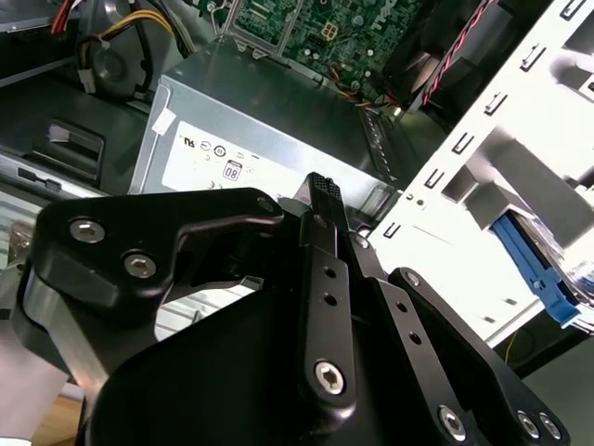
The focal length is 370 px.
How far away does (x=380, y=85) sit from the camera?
0.744 feet

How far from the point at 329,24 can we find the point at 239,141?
14.5cm

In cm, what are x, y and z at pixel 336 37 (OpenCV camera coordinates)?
(3.2, -14.6, 29.2)

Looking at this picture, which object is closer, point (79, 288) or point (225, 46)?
point (79, 288)

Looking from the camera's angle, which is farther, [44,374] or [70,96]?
[44,374]

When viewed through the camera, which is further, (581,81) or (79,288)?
(581,81)

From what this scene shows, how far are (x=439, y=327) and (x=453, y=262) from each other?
14.65 inches

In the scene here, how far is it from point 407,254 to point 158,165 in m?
0.320

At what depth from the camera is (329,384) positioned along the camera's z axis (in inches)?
2.46

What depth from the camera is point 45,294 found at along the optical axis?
7.1 centimetres

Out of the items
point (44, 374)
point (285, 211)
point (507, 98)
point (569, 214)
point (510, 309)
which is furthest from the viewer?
point (510, 309)

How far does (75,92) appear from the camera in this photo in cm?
31.9

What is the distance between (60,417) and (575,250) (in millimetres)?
1186

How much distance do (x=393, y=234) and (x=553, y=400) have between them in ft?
6.734

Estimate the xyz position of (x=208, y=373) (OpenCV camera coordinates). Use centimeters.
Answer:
(-1.5, 2.7, 6.4)

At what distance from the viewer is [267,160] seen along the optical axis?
0.205 m

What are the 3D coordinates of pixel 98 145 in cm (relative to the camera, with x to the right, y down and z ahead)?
(-11.2, -4.3, 20.8)

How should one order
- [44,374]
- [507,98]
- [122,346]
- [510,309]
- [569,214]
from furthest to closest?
[510,309] → [44,374] → [569,214] → [507,98] → [122,346]

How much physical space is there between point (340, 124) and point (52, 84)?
251mm

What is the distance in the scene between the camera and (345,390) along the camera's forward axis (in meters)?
0.063

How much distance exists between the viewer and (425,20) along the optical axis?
234 millimetres

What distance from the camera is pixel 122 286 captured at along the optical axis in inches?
2.58

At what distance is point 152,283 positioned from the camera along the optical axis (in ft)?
0.227
